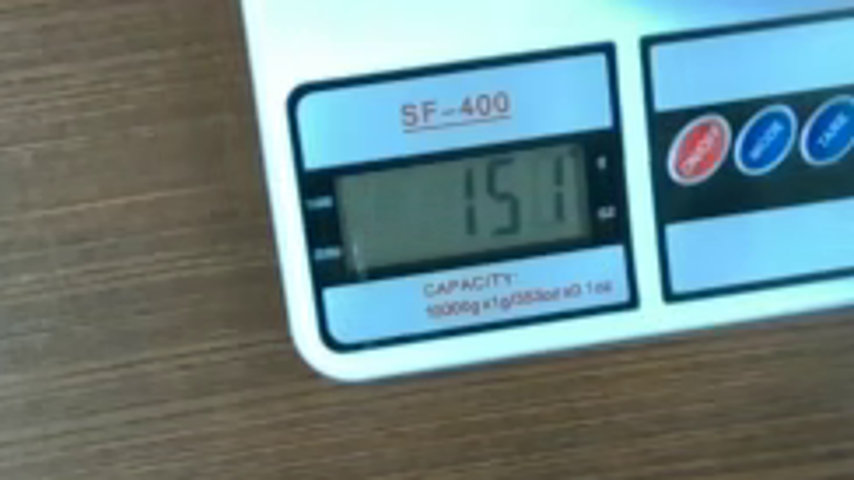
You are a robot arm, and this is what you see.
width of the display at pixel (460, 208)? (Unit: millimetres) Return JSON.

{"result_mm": 20}

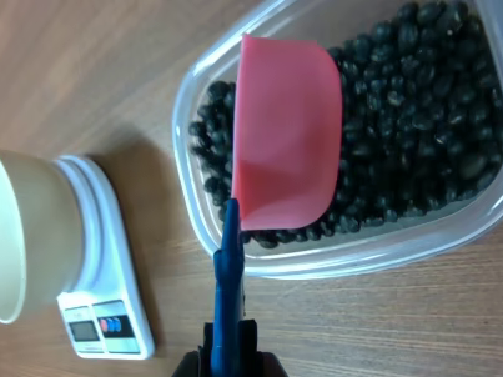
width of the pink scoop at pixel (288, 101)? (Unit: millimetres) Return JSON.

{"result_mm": 36}

